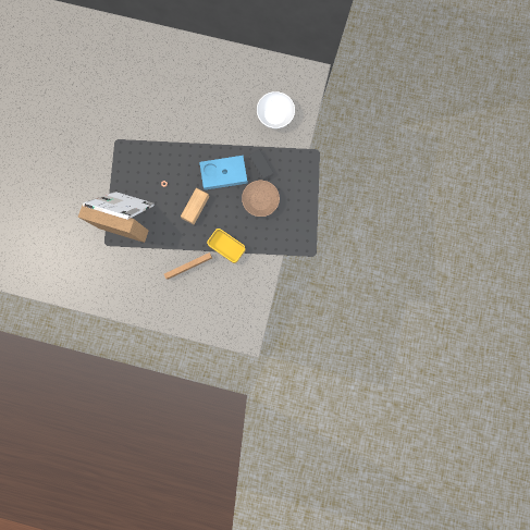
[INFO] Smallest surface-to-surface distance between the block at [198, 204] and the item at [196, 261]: 80 mm
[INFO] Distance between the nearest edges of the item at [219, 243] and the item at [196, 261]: 12 mm
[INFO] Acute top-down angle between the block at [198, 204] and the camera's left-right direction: 63 degrees
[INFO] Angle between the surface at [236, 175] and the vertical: 89 degrees
